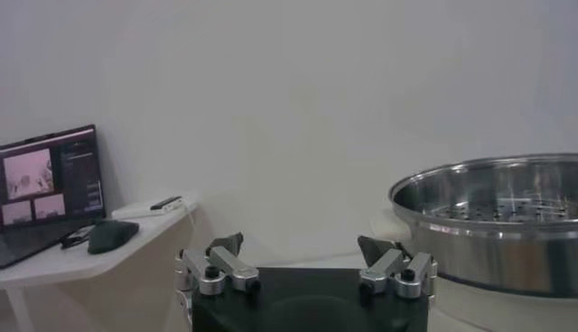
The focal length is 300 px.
### How far into the scene is the steamer near (492, 225), counting from the camera?
About 10.7 inches.

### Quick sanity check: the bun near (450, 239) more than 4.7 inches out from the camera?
I don't see a bun.

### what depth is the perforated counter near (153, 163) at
I don't see any perforated counter in this image.

